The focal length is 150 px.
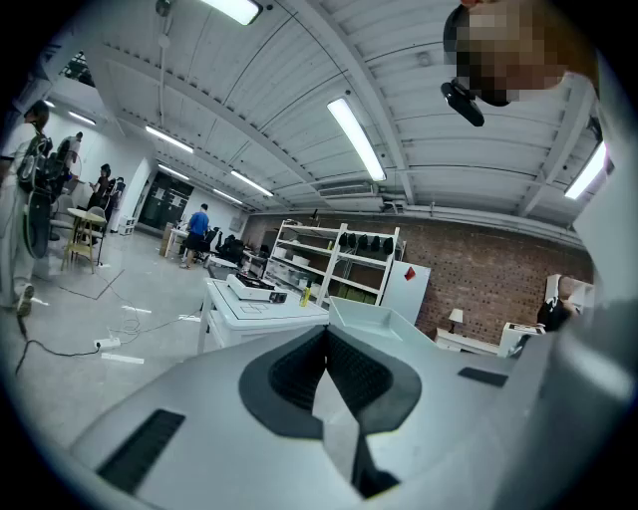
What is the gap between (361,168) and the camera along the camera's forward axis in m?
2.45

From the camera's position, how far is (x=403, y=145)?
5.350ft

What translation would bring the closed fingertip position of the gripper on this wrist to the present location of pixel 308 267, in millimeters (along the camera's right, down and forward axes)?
(-306, 233, 3063)

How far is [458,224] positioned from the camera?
6.920 ft

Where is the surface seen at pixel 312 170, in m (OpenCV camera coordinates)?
(-0.212, -1.765, 2.939)

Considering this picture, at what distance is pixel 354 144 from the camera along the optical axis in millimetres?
1504

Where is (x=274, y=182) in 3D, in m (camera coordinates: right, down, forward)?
(-1.370, -2.046, 3.962)

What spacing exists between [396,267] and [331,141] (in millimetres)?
2167

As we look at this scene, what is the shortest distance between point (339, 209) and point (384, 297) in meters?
2.45

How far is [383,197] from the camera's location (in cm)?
269.0

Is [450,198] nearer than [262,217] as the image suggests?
Yes

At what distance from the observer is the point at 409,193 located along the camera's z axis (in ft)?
7.43

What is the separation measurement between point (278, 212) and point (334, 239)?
2.81 meters

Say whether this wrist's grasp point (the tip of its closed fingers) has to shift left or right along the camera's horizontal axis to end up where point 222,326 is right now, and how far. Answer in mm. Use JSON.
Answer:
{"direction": "left", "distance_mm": 572}

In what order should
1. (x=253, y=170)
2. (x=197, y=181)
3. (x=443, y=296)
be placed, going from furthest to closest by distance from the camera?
1. (x=197, y=181)
2. (x=253, y=170)
3. (x=443, y=296)

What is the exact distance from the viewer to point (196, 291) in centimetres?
233.4

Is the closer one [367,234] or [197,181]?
[367,234]

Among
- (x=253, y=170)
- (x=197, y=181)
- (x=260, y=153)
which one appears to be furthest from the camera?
(x=197, y=181)

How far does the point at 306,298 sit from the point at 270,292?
0.30m

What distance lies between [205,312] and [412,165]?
2.98 metres

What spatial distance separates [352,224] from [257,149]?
8.837 feet

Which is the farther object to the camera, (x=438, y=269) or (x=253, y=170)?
(x=253, y=170)

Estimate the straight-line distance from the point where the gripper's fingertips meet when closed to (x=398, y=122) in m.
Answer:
2.20

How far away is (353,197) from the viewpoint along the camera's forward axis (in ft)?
9.65

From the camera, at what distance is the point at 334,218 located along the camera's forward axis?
3.92 meters

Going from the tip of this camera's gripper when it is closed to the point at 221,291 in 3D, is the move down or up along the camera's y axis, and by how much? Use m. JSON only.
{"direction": "down", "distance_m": 0.171}

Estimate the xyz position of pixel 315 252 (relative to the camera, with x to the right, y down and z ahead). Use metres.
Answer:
(-0.177, -0.038, 3.765)
